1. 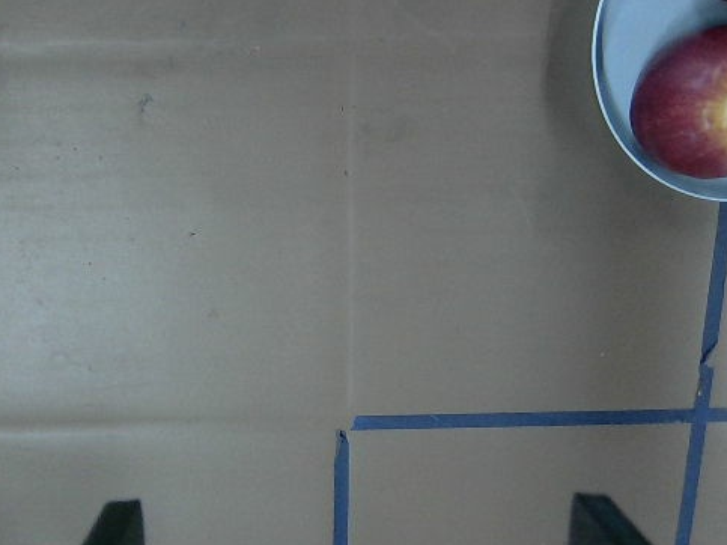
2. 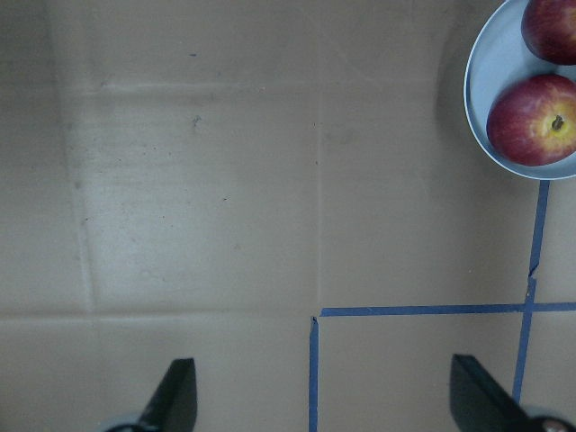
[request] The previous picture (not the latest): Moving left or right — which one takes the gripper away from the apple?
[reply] left
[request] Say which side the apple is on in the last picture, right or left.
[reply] right
